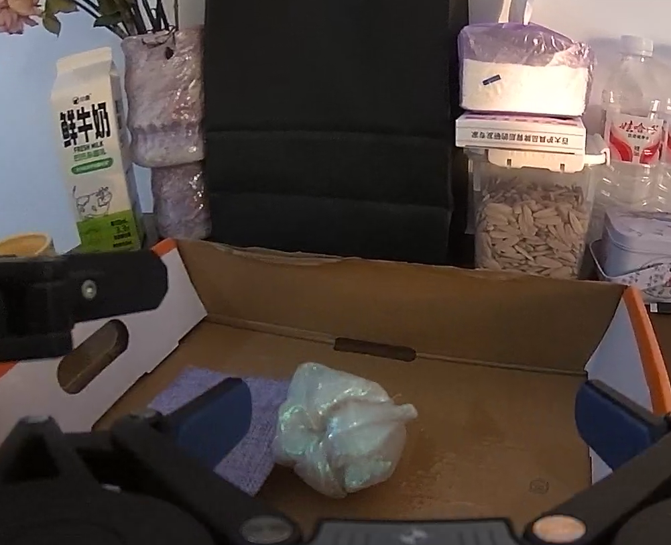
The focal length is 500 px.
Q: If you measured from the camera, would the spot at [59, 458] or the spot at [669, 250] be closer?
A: Going with the spot at [59, 458].
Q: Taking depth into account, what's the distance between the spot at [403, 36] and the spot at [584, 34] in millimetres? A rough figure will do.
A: Somewhere around 200mm.
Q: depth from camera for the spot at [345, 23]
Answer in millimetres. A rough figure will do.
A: It's about 398mm away.
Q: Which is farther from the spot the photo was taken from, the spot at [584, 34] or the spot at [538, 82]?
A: The spot at [584, 34] is further away.
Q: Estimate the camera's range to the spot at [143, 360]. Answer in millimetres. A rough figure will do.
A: 339mm from the camera.
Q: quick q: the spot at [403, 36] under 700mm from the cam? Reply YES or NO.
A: YES.
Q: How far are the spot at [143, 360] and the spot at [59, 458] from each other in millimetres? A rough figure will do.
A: It comes to 286mm.
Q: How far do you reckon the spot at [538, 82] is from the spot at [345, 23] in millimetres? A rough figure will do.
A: Estimated: 175mm.
